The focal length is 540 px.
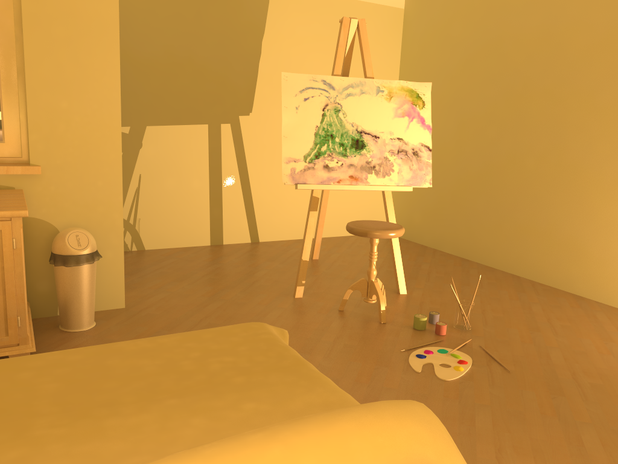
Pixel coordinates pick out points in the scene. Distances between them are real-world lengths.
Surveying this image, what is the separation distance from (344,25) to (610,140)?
1949mm

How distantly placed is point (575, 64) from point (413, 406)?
3399 millimetres

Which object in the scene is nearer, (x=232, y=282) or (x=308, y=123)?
(x=308, y=123)

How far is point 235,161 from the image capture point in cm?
482

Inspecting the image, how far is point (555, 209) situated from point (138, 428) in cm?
362

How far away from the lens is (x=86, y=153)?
2911 mm

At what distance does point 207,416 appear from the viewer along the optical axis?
1.28 metres

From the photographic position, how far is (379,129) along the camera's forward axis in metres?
3.59

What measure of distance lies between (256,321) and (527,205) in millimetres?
2439

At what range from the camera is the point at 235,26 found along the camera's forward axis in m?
4.58

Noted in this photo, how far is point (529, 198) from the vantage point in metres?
4.20

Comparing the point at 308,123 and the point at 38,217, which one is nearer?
the point at 38,217

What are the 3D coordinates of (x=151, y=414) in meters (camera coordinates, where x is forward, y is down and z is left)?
(1.27, 0.43, 0.37)

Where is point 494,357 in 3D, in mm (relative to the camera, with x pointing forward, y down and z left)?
(2711, 634, -940)

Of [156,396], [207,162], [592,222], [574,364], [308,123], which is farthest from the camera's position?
[207,162]

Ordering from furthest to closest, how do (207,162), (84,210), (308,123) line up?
1. (207,162)
2. (308,123)
3. (84,210)

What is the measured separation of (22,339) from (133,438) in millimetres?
1408

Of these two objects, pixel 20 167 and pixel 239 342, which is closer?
pixel 239 342

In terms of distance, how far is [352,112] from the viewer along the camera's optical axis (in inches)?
140

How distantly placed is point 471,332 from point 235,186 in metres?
2.61

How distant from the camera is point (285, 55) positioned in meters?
4.86

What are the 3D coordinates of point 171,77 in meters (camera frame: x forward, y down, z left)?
(4.41, -1.27, 1.14)

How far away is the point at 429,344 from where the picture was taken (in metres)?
2.86
